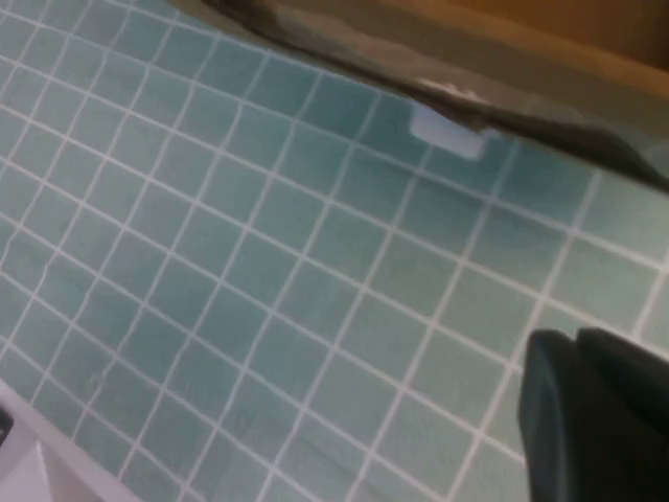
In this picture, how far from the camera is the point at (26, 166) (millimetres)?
Looks like 525mm.
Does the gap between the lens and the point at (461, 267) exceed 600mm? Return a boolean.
False
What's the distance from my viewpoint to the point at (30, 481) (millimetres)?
The camera is 441mm from the point at (30, 481).
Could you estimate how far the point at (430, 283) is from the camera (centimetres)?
It's about 37.7cm away.
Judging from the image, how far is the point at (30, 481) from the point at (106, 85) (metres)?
The distance is about 0.306m.
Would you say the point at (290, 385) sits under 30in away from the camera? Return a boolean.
True
